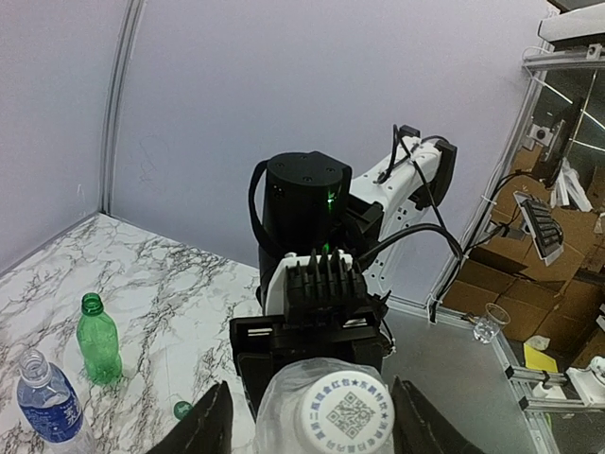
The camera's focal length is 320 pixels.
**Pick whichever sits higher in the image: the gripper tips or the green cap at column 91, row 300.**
the green cap at column 91, row 300

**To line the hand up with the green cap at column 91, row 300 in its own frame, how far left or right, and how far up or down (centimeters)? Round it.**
28 to the left, 13 down

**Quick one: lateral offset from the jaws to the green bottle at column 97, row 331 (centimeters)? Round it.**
28 to the left

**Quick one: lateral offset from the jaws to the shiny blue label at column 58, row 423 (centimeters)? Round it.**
25 to the left

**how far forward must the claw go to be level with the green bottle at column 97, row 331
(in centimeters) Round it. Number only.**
20

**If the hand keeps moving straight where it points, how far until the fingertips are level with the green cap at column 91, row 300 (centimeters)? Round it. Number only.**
21

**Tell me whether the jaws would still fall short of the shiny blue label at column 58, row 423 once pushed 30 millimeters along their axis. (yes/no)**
yes

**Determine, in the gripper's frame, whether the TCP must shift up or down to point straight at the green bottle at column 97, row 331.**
down

